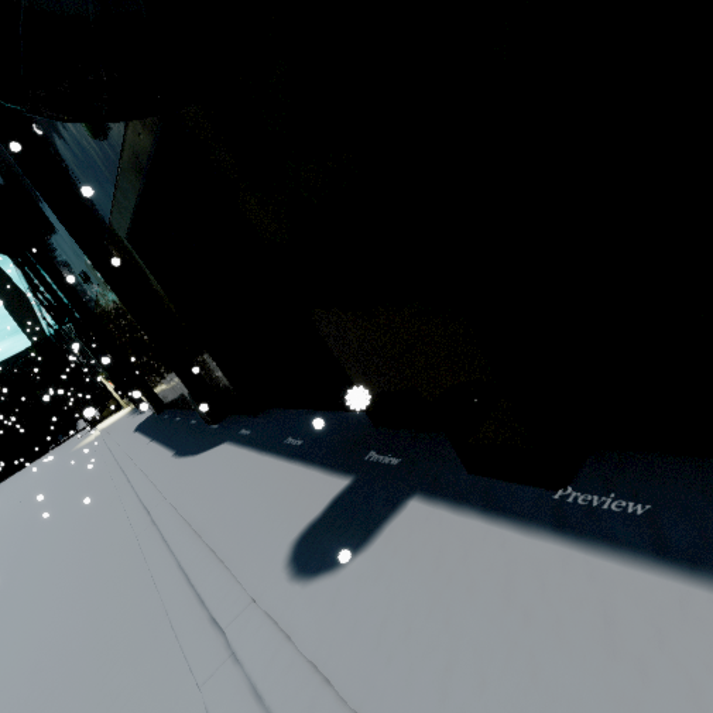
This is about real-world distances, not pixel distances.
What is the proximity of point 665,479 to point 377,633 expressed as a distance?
2124 millimetres

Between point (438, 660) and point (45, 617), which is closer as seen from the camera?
point (438, 660)

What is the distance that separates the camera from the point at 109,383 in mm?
32956

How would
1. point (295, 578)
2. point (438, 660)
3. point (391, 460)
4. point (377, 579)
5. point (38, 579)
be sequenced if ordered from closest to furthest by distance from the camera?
point (438, 660) → point (377, 579) → point (295, 578) → point (391, 460) → point (38, 579)

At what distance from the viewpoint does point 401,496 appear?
4.25 meters

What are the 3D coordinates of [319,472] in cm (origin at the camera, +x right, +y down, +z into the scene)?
(-46, 150, 573)

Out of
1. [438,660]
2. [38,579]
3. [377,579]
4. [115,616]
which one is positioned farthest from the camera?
[38,579]

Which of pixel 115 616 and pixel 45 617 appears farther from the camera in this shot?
pixel 45 617

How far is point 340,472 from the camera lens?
5.42 m

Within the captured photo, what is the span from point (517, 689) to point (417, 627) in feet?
2.54

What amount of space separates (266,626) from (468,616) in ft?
5.85

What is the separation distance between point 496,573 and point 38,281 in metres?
26.3

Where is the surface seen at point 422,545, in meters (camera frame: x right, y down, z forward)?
(0.53, 1.50, 3.48)

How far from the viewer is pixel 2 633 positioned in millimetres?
7690

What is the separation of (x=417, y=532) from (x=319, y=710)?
1.41m

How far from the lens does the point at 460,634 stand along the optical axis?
8.61ft

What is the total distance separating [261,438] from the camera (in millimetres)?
8421

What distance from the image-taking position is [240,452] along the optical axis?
27.4ft

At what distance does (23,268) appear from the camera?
23.3 metres

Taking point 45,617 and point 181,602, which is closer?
point 181,602

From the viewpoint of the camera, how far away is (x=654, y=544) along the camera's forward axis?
2454mm

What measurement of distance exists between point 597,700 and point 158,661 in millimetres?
4294

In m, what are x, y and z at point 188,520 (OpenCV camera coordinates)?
(-2.50, 2.48, 6.78)
